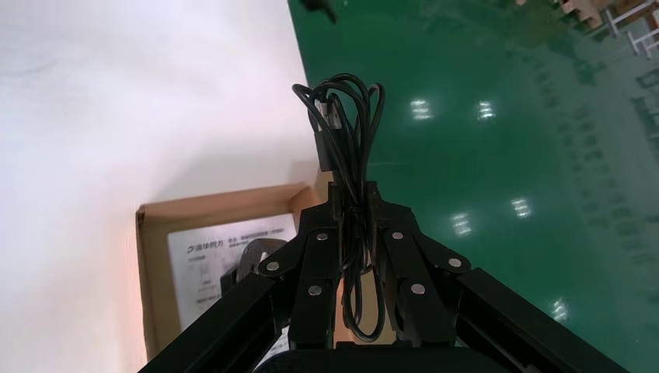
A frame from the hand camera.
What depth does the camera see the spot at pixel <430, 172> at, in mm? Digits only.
1597
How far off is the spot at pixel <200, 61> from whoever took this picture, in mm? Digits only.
436
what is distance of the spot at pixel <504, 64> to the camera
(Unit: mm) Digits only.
2153
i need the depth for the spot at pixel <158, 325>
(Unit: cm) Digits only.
33.2
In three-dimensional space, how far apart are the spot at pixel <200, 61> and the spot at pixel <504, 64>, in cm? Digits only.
223.2
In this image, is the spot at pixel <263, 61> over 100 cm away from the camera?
no
